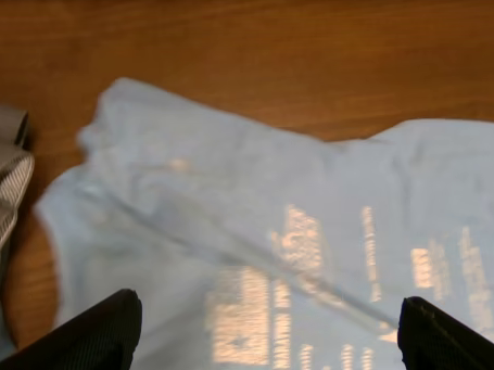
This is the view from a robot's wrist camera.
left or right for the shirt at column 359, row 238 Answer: right
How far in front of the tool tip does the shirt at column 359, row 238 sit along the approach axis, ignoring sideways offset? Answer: approx. 239 millimeters
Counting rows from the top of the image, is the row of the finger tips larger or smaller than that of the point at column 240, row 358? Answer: smaller
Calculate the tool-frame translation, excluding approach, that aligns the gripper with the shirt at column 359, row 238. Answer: right: 92 millimeters, down: 143 millimeters
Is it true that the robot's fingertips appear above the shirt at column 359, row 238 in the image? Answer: no
